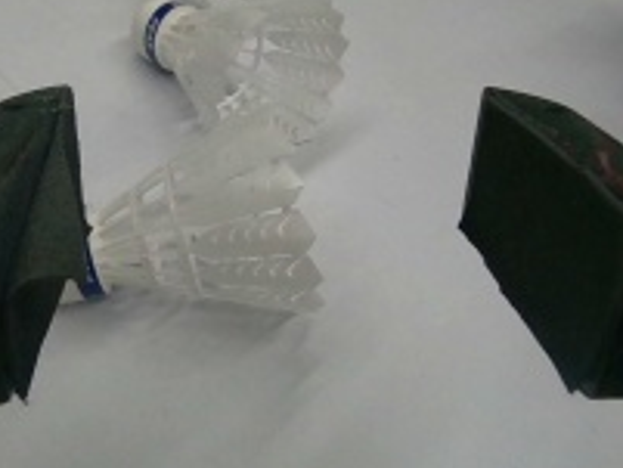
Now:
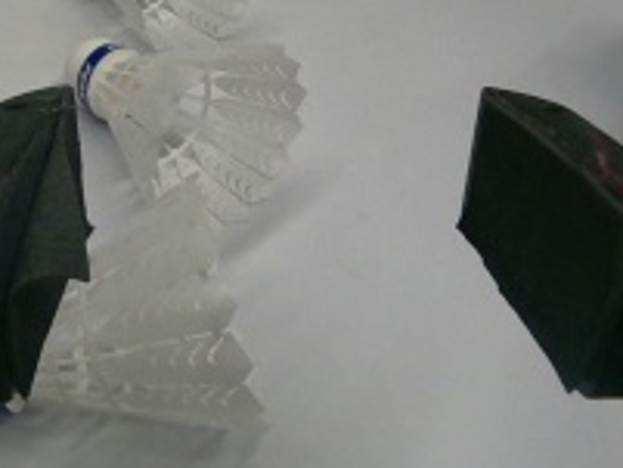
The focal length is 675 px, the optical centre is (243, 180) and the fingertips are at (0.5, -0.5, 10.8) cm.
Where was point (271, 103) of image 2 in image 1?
[316, 55]
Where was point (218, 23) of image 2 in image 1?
out of view
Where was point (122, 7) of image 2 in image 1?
out of view
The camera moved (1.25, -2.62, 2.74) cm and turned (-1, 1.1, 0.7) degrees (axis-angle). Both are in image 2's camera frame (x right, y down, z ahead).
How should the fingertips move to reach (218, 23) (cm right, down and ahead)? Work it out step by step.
In image 1: out of view, so can't triangulate
Depth by eye ≈ 27.6 cm
Right of the camera = (x − centre x) × depth / focal length = (218 − 243) × 27.6 / 675 = -1.0 cm
Down from the camera = (y − centre y) × depth / focal length = (23 − 180) × 27.6 / 675 = -6.4 cm
Offset = (right, down, depth) − fingertips = (-1.0, -6.4, 27.6) − (0.5, -0.5, 10.8) = (-1.5, -5.9, 16.8) cm
Between the fingers? no
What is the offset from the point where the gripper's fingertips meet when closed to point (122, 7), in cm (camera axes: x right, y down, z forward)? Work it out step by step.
In image 1: out of view, so can't triangulate
Depth by eye ≈ 25.5 cm
Right of the camera = (x − centre x) × depth / focal length = (122 − 243) × 25.5 / 675 = -4.6 cm
Down from the camera = (y − centre y) × depth / focal length = (7 − 180) × 25.5 / 675 = -6.5 cm
Offset = (right, down, depth) − fingertips = (-4.6, -6.5, 25.5) − (0.5, -0.5, 10.8) = (-5.1, -6.0, 14.7) cm
Between the fingers? no
